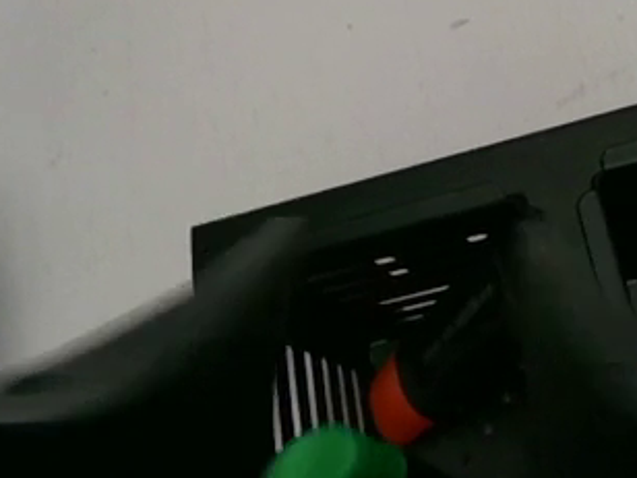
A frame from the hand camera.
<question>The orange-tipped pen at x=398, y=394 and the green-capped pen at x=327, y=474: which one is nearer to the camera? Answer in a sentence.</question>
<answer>Of the orange-tipped pen at x=398, y=394 and the green-capped pen at x=327, y=474, the shallower in depth is the green-capped pen.</answer>
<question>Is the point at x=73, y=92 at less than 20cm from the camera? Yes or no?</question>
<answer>No.</answer>
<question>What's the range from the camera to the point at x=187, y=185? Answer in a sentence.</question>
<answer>The depth of the point at x=187, y=185 is 38.4cm.</answer>
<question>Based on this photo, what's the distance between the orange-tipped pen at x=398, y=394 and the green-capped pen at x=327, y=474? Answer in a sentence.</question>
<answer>The direct distance between the orange-tipped pen at x=398, y=394 and the green-capped pen at x=327, y=474 works out to 7.5cm.</answer>
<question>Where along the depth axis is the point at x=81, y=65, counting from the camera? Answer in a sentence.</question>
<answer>From the lens, the point at x=81, y=65 is about 43.4cm away.</answer>
